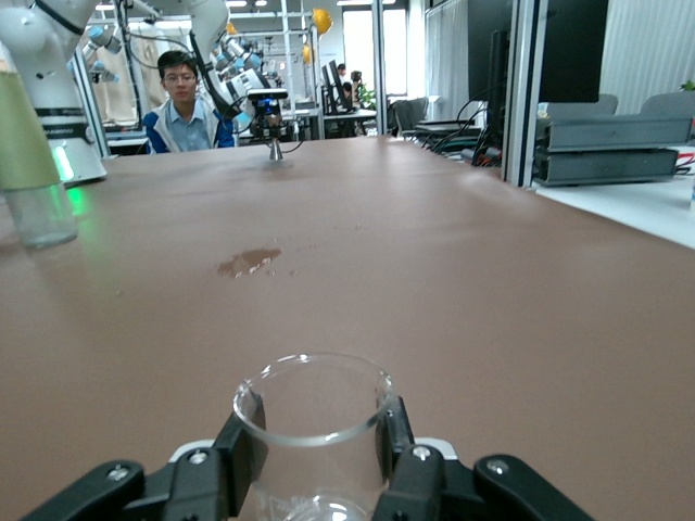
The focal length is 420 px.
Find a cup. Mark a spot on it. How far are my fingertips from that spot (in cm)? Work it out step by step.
Where the fingertips would meet: at (322, 415), depth ~ 16.4 cm
Cup: at (315, 456), depth ~ 12.1 cm
Ahead = object depth - fingertip depth = 12.1 - 16.4 = -4.3 cm
Right of the fingertips ~ 0.1 cm
Down from the fingertips ~ -0.4 cm
Straight-line distance = sqrt(ahead**2 + right**2 + down**2) = sqrt((-4.3)**2 + 0.1**2 + (-0.4)**2) = 4.3 cm
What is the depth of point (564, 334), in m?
0.32
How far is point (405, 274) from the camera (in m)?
0.44
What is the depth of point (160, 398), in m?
0.27
